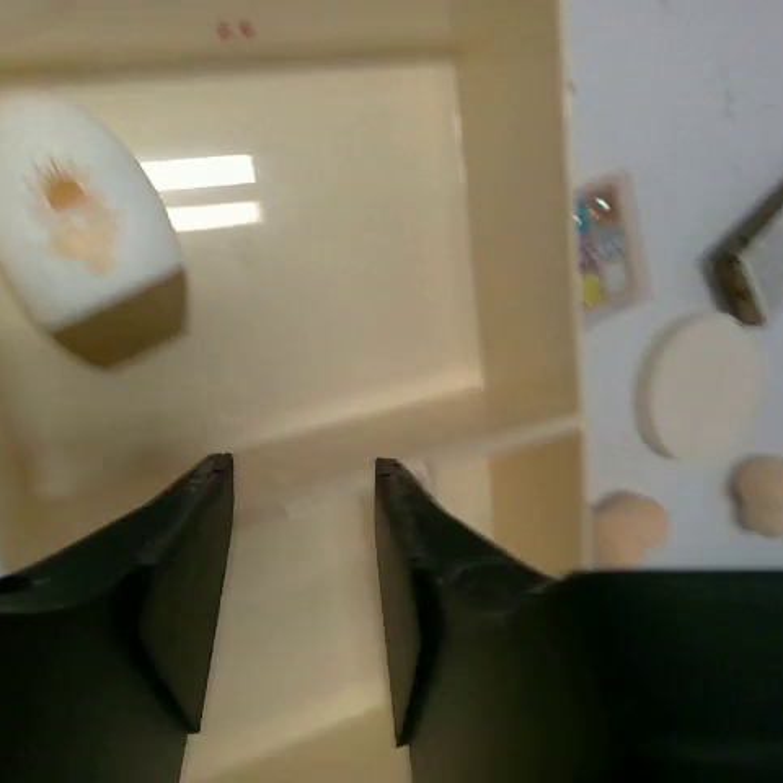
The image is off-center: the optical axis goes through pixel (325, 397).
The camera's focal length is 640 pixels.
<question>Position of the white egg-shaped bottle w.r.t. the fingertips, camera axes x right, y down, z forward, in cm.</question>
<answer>(-7.9, -7.2, 7.2)</answer>
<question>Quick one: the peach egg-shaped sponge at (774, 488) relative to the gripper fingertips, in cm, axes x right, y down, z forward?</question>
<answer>(28.3, 3.9, 24.3)</answer>
